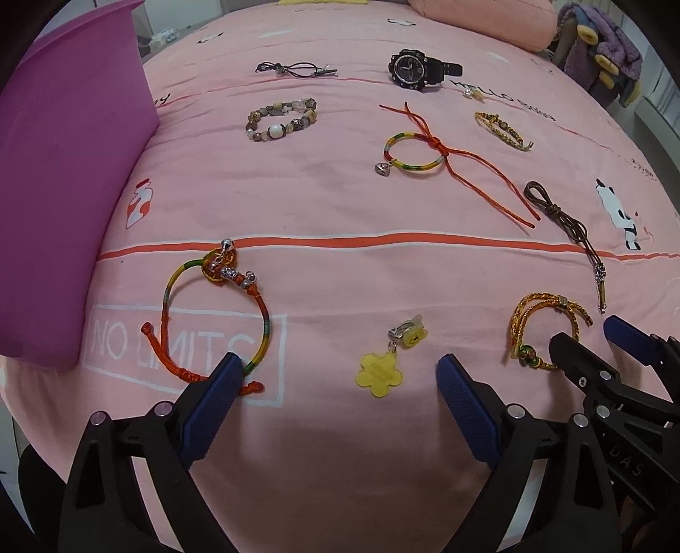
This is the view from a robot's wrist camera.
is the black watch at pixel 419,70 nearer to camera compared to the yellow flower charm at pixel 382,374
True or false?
False
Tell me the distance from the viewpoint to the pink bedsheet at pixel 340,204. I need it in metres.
0.149 metres
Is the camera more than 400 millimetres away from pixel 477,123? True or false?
False
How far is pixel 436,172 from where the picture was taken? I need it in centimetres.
16.0 centimetres
